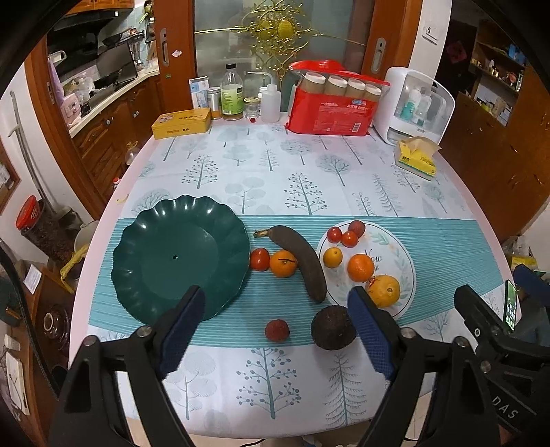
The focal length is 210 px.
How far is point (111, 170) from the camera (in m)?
1.140
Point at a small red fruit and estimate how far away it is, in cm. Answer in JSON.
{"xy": [277, 331], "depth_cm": 24.7}
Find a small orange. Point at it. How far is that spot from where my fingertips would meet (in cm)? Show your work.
Where the fingertips would meet: pixel (273, 288), depth ≈ 13.1 cm
Small orange: pixel (283, 264), depth ≈ 29.5 cm
Forward = object depth − fingertip depth = 29.5 − 13.1 = 16.4 cm
Right of the fingertips ≈ 1.4 cm
Down from the fingertips ≈ 0.9 cm
Straight-line distance = √(forward² + right² + down²) = √(16.4² + 1.4² + 0.9²) = 16.5 cm
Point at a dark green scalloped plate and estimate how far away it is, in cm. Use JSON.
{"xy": [178, 244], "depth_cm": 33.0}
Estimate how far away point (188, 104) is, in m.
0.621
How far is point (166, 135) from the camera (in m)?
0.545
